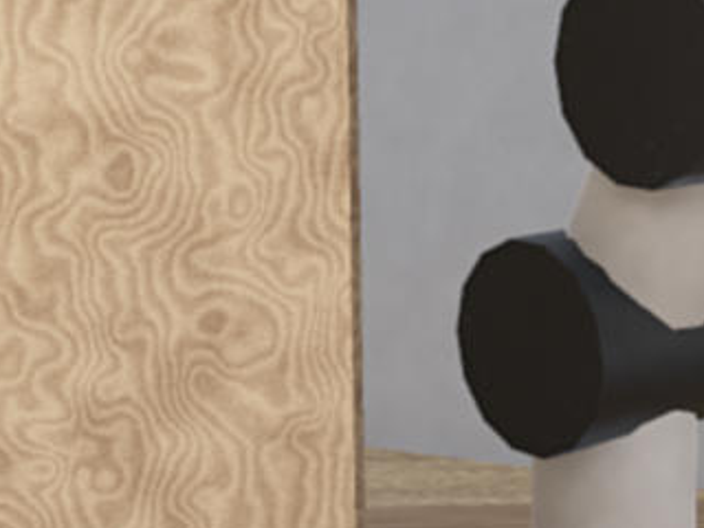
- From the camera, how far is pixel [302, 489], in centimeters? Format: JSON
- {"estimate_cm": 49.3}
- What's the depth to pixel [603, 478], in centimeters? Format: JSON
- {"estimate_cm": 76.1}
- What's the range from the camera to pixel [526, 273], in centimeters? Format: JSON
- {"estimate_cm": 75.0}
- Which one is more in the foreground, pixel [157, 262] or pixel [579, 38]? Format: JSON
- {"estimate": "pixel [157, 262]"}
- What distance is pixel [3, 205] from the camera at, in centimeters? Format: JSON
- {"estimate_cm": 47.1}
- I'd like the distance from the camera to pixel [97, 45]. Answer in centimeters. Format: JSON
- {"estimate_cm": 46.7}
